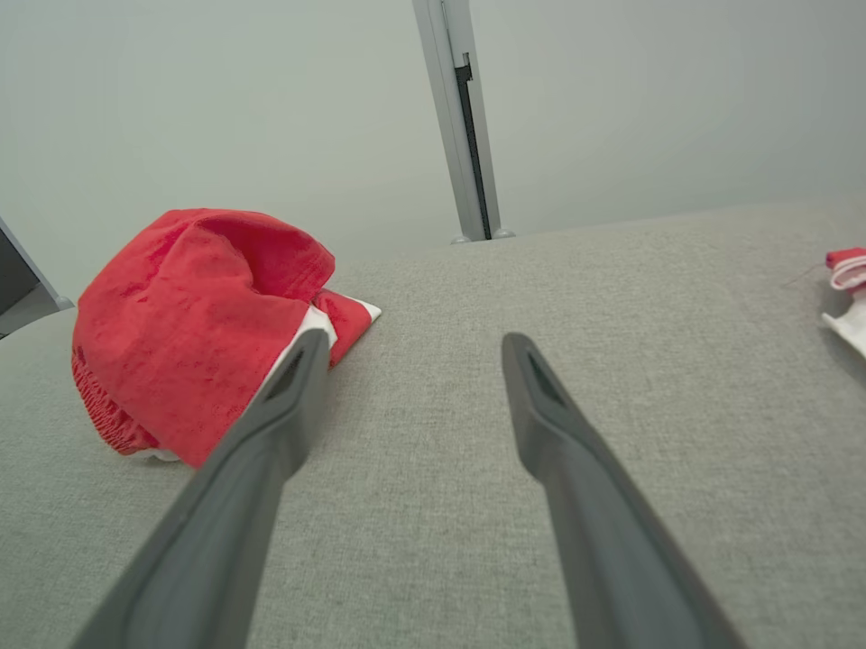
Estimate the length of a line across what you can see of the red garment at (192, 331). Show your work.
Real size: about 16.2 cm
Endpoints: (88, 410), (314, 239)
Size in pixels = sqrt((314 - 88)^2 + (410 - 239)^2) = 283 px
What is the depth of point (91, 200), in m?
0.824
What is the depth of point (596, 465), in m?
0.069
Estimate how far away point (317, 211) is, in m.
0.753
